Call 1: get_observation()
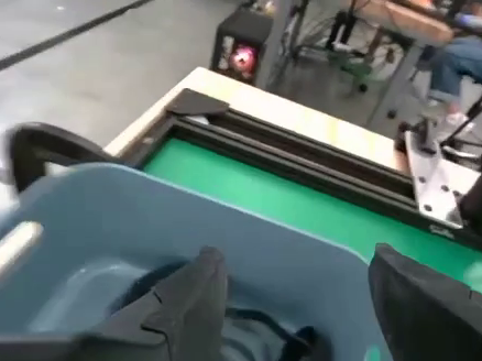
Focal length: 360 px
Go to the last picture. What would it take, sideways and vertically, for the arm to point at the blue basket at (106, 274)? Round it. left 12 cm / down 7 cm
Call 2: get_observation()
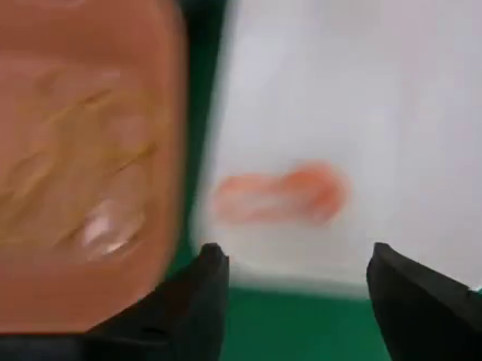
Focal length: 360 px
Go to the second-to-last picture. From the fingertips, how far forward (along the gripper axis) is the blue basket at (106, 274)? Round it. 11 cm
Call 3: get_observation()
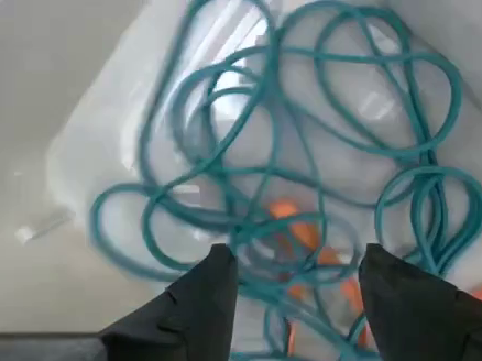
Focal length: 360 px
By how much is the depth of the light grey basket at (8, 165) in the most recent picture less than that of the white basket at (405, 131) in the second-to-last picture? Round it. 12 cm
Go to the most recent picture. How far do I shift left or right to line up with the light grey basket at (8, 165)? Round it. left 10 cm
